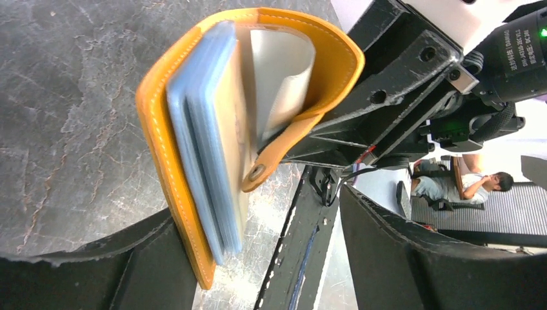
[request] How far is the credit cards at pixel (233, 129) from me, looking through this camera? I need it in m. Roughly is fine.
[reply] The credit cards at pixel (233, 129) sits 0.09 metres from the camera.
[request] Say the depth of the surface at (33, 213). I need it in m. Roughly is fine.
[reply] Along the camera's viewing axis, the surface at (33, 213) is 0.16 metres out.
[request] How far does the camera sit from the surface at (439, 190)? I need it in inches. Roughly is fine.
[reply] The distance from the camera to the surface at (439, 190) is 129 inches.
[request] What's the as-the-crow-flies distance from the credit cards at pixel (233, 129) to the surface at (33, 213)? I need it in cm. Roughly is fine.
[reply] The segment joining the credit cards at pixel (233, 129) and the surface at (33, 213) has a length of 15 centimetres.
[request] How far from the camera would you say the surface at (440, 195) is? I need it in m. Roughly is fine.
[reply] The range from the camera to the surface at (440, 195) is 3.29 metres.
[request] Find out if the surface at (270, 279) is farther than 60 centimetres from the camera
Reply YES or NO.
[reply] NO
